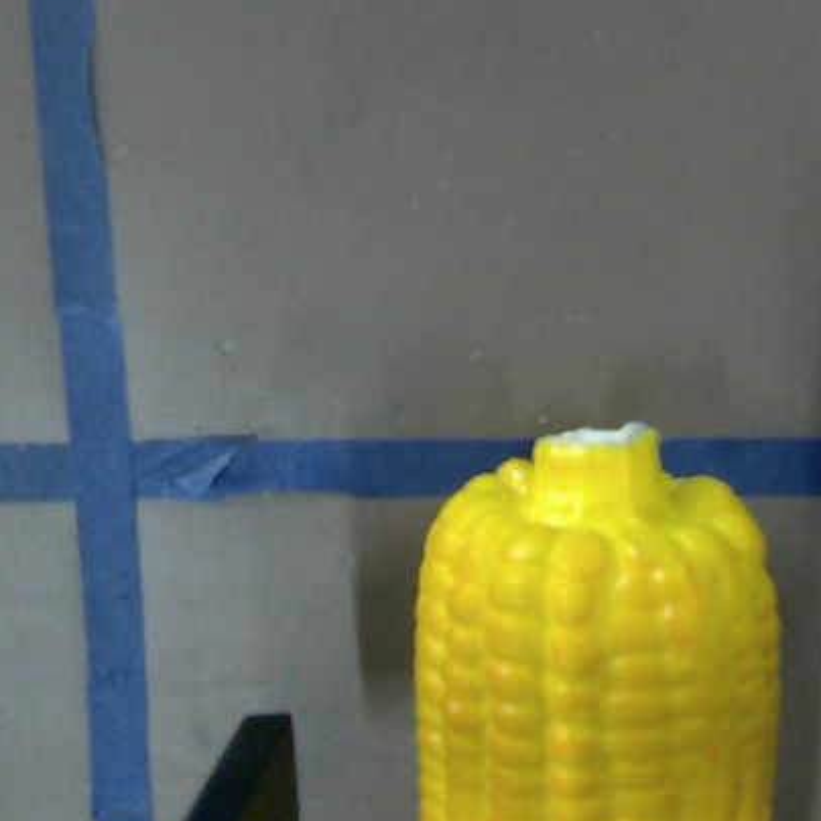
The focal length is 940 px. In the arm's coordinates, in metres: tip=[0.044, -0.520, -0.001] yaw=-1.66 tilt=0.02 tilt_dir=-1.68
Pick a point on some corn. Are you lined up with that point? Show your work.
Corn: pixel (598, 673)
Where the gripper would land: (576, 730)
Offset right in the image ≈ -0.001 m
Offset up in the image ≈ 0.028 m
Image right, in the arm's axes = (cos(yaw), sin(yaw)) = (cos(-1.66), sin(-1.66)) = (-0.089, -0.996)
Image up, in the arm's axes = (-sin(yaw), cos(yaw)) = (0.996, -0.089)
Move = offset right * image right + offset up * image up = -0.001 * (-0.089, -0.996) + 0.028 * (0.996, -0.089) = (0.028, -0.001) m
New position = tip + move = (0.044, -0.520) + (0.028, -0.001) = (0.072, -0.521) m
Length of the move = sqrt(0.028^2 + (-0.001)^2) = 0.028 m
Lined up (within 0.02 m)? 0.028 >= 0.02, so no
